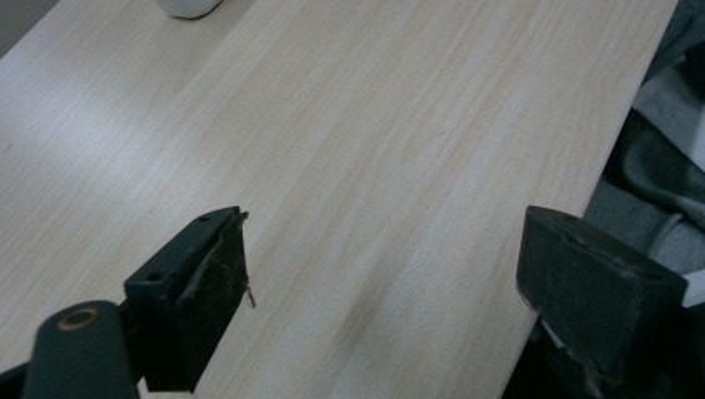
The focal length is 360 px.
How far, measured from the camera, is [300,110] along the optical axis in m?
0.19

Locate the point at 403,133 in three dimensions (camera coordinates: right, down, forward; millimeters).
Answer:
(22, -29, 160)

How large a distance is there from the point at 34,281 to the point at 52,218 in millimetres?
43

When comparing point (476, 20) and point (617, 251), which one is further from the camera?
point (476, 20)

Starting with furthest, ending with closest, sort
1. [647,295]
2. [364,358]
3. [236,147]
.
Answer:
[236,147] > [364,358] > [647,295]

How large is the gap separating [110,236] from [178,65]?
130 millimetres

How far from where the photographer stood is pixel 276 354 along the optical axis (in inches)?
5.36

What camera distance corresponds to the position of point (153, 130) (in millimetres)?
232

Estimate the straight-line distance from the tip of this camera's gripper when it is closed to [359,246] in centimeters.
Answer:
3.3

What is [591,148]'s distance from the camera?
0.13m

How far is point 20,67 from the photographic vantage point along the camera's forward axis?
37.3 centimetres

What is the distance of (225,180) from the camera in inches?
7.38

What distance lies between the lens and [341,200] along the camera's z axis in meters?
0.16

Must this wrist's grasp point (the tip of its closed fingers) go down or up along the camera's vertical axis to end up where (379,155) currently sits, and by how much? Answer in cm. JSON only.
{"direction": "up", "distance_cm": 2.7}

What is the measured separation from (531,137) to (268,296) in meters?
0.12

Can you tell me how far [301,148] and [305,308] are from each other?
0.254 ft

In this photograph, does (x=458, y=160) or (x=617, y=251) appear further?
(x=458, y=160)

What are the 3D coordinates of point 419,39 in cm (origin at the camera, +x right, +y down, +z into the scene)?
(3.4, -8.1, 18.2)

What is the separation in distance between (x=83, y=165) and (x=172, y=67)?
91 mm

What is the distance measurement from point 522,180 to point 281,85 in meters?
0.14

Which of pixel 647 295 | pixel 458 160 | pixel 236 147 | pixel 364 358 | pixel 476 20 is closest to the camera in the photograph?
pixel 647 295

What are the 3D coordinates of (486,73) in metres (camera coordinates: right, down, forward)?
(0.059, -0.055, 0.158)

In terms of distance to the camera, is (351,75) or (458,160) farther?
(351,75)

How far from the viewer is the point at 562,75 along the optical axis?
0.14 metres

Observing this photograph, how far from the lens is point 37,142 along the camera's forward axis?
11.20 inches

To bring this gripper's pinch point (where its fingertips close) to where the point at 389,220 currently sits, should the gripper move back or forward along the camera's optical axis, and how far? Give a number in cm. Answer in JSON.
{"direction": "forward", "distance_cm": 3.0}

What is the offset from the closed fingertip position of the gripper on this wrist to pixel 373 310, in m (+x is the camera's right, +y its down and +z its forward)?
(-0.002, 0.032, 0.017)
